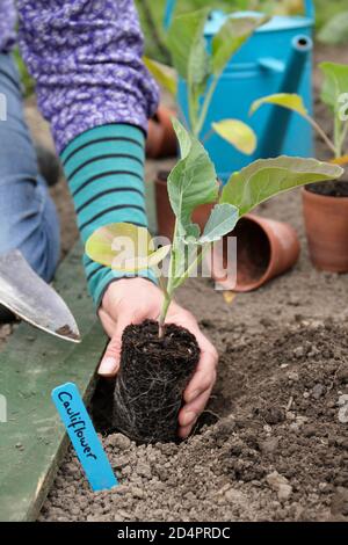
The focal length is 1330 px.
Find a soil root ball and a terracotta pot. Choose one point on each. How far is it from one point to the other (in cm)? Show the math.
Soil root ball: pixel (153, 380), depth ≈ 107.2 cm
Terracotta pot: pixel (255, 254), depth ≈ 147.4 cm
Difference in the image plane ≈ 15.1 cm
Depth difference = 147.4 - 107.2 = 40.2 cm
Distance = sqrt(difference in the image plane^2 + depth difference^2) = sqrt(15.1^2 + 40.2^2) = 42.9 cm
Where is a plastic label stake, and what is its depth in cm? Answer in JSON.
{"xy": [84, 437], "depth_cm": 101.2}
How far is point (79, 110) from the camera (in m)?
1.30
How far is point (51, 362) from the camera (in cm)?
119.9
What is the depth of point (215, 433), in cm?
107.3
